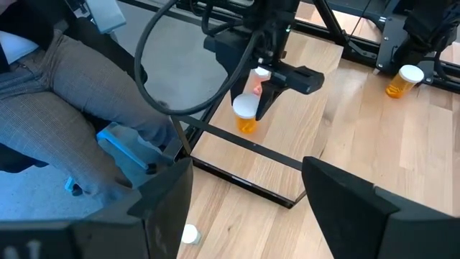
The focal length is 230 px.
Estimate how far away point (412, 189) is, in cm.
43.1
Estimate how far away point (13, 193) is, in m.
1.247
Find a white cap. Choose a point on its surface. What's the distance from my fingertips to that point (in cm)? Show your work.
Where the fingertips would meet: at (252, 165), depth ≈ 10.9 cm
White cap: at (411, 73), depth ≈ 48.9 cm
Ahead = object depth − fingertip depth = 48.9 − 10.9 = 38.0 cm
Right of the fingertips ≈ 37.8 cm
Down from the fingertips ≈ -13.2 cm
Distance = √(ahead² + right² + down²) = √(38.0² + 37.8² + (-13.2)²) = 55.2 cm
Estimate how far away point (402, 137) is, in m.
0.487
